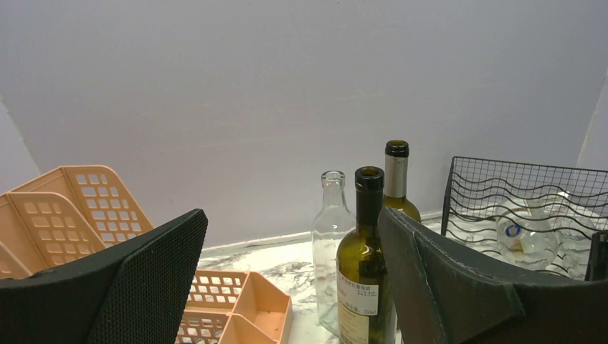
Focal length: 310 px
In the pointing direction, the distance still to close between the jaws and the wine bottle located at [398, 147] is 18.2 cm.
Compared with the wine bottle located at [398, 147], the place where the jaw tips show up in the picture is lower.
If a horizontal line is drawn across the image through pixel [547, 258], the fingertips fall above it.
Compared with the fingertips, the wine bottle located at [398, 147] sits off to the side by 11.8 cm right.
